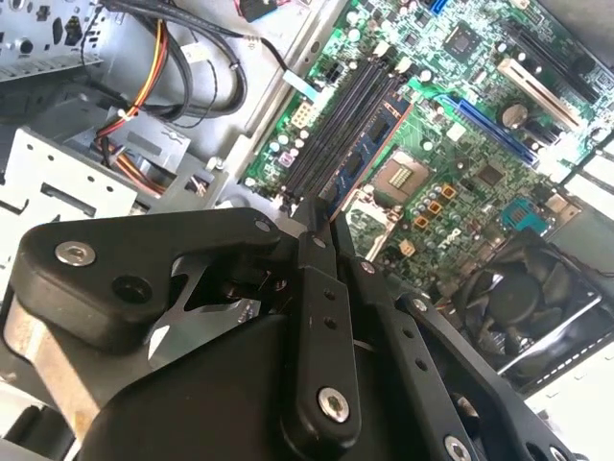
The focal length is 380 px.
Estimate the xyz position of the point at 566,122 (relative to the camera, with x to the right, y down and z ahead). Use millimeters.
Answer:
(211, -87, 305)

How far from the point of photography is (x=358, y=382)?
0.08 m

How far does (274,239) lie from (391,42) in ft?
0.80

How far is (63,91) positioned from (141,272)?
9.92 inches

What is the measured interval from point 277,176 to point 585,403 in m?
0.29

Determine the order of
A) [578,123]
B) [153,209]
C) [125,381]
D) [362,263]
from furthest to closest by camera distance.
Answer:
[578,123]
[153,209]
[362,263]
[125,381]

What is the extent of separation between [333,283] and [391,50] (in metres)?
0.24

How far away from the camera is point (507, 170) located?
0.34 meters

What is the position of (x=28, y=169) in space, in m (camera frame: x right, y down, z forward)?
(-0.142, -0.031, 0.191)

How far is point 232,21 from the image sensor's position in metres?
0.30

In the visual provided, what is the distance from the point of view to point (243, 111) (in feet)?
1.09

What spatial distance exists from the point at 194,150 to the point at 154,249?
289 mm

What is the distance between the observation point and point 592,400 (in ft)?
0.82

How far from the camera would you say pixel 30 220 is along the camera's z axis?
20.5 cm

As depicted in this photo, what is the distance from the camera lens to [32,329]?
0.07 m

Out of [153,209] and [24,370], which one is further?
[153,209]

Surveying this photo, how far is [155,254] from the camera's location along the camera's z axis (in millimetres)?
79

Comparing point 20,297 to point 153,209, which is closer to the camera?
point 20,297

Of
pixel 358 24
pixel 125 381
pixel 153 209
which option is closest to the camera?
pixel 125 381

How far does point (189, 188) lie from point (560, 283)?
297 millimetres

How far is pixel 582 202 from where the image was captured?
1.043 ft

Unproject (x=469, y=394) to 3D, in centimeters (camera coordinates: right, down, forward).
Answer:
(4.0, 4.0, 9.2)
